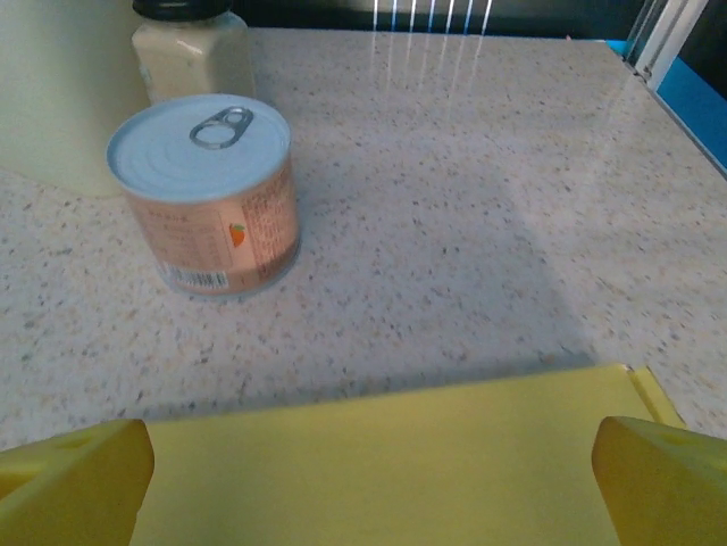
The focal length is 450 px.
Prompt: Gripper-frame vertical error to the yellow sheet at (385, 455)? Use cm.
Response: Down: 4 cm.

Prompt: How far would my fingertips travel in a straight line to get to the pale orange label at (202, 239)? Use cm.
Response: 12 cm.

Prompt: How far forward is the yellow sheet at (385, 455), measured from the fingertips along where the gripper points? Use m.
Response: 0.03 m.

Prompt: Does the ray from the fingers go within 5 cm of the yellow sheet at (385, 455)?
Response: Yes.

